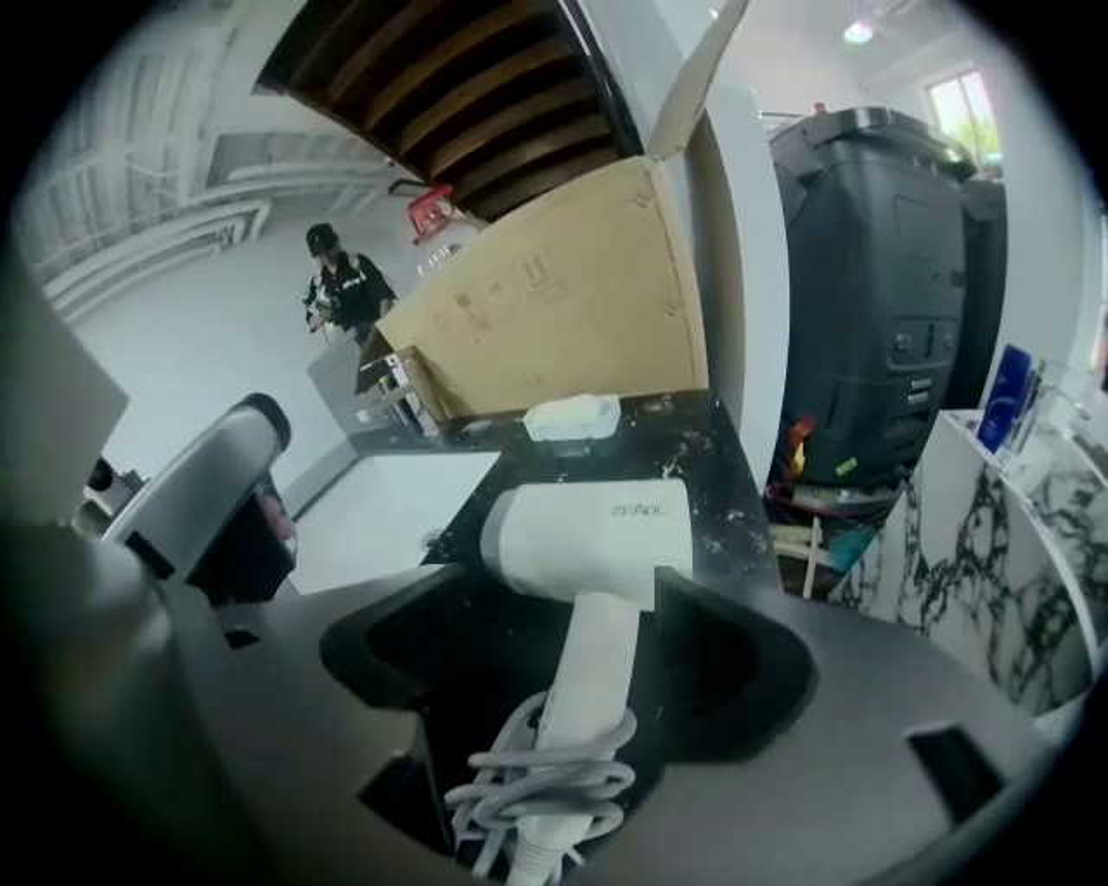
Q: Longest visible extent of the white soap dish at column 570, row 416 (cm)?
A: 13.0 cm
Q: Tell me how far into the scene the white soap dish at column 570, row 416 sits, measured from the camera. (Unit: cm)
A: 32.9 cm
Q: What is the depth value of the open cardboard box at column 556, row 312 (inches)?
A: 12.7 in
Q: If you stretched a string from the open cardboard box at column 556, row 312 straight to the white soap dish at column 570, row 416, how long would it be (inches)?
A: 5.4 in
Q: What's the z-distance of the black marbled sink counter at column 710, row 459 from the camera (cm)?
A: 22.9 cm
